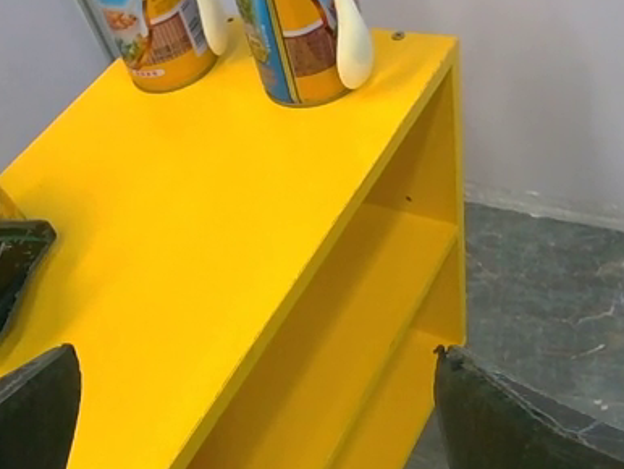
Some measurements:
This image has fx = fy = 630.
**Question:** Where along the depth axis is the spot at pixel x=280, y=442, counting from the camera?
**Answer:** 0.406 meters

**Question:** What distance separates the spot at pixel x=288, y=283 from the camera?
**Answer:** 0.297 meters

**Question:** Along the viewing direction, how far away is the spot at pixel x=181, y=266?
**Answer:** 0.319 meters

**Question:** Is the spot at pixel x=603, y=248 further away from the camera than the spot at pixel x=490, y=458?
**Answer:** Yes

